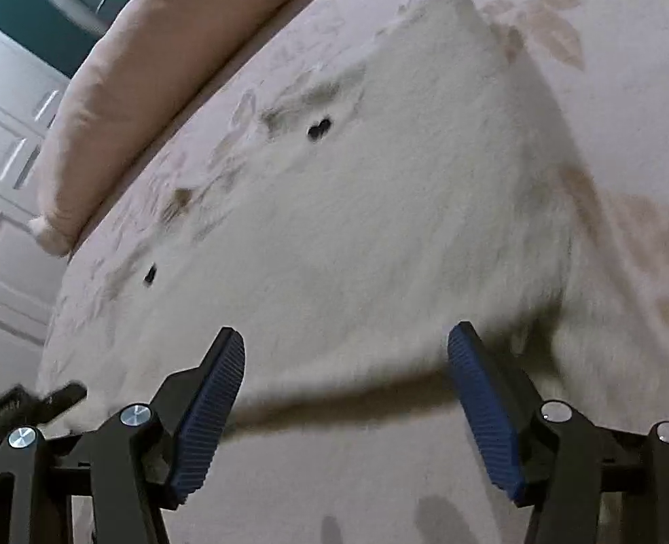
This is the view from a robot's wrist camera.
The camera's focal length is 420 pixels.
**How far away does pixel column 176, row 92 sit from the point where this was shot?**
0.583 metres

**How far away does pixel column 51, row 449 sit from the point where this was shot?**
0.070 metres

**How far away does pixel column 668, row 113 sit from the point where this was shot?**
0.116 metres

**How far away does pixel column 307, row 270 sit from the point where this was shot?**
0.213 metres

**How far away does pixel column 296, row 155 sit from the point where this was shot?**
0.270 metres

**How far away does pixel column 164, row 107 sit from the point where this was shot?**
0.600 metres

